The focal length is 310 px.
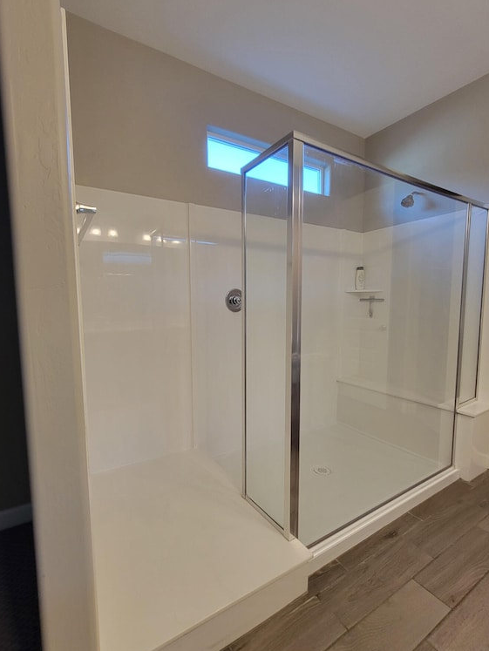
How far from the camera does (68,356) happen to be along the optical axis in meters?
0.65

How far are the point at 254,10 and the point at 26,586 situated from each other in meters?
2.75

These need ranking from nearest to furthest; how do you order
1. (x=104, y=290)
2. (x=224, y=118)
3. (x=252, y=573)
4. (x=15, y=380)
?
1. (x=252, y=573)
2. (x=15, y=380)
3. (x=104, y=290)
4. (x=224, y=118)

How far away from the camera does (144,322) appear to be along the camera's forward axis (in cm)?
190

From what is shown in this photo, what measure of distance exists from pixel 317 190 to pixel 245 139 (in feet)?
2.10

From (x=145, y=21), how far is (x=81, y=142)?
0.71 m

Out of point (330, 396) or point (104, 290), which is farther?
point (330, 396)

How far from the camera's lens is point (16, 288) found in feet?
1.98

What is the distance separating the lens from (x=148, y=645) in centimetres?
89

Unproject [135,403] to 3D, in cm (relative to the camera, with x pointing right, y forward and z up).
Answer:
(-69, 191, -50)

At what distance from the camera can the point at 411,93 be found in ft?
7.44

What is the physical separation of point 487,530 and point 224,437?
1.57 m

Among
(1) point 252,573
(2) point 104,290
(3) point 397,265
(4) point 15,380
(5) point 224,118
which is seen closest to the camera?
(1) point 252,573

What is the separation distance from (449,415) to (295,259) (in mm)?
1714

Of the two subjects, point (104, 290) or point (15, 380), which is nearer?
point (15, 380)

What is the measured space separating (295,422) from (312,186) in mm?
1732

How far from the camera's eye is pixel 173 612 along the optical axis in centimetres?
99

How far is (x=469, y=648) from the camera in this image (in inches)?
40.4

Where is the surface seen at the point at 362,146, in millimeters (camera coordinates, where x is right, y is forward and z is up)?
(1076, 2876, 1630)

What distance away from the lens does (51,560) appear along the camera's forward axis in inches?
25.6

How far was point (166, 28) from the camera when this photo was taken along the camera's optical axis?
1.70 metres

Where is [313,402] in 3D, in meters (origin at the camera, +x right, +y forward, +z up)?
(0.58, 2.55, -0.65)
